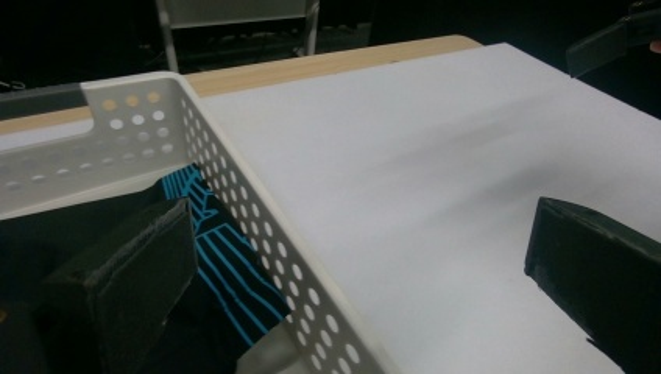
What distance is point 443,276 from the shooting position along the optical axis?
0.836ft

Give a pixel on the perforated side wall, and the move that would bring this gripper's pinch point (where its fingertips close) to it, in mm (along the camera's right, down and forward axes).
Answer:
(256, 226), offset (-52, 16, 81)

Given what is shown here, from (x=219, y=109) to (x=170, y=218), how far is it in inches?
12.65

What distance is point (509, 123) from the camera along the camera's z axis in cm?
43.1

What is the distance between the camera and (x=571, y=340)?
0.759 ft

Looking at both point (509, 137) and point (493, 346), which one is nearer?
point (493, 346)

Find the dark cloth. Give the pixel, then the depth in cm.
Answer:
(226, 265), 19.2 cm

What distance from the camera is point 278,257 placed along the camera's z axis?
0.589ft

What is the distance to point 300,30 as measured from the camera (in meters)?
2.214

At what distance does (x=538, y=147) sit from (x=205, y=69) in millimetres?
1691

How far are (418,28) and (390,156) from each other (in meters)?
1.401

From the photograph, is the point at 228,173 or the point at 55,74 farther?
the point at 55,74

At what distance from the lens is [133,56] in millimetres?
1281

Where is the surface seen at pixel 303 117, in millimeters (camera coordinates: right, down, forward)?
(-29, -77, 381)

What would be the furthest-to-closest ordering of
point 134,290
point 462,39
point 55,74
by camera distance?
point 55,74 → point 462,39 → point 134,290

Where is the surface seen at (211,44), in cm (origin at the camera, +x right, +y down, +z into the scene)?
(-67.5, -81.5, 192.7)

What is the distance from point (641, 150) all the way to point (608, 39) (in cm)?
27.3

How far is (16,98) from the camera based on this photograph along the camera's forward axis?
209mm

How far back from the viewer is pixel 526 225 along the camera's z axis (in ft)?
1.004
